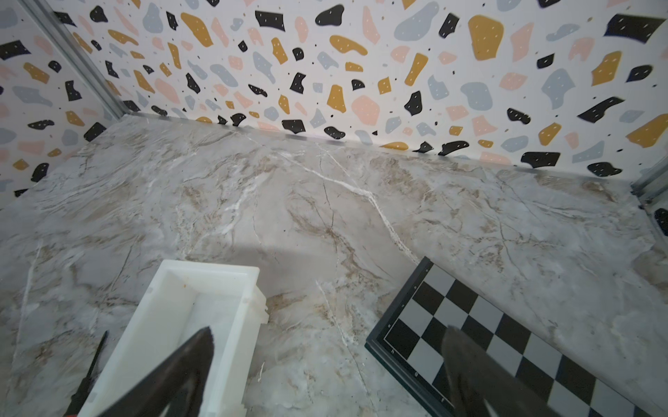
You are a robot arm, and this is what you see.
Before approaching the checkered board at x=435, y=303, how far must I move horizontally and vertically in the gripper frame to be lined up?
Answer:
right 0.119 metres; down 0.123 metres
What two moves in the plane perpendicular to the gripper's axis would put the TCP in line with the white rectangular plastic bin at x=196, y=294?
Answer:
left 0.186 metres; down 0.156 metres
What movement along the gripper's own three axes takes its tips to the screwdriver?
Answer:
left 0.290 metres; down 0.210 metres; forward 0.094 metres
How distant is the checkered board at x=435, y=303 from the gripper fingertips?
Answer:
0.217 metres
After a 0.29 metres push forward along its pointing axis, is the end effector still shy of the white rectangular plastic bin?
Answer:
nope
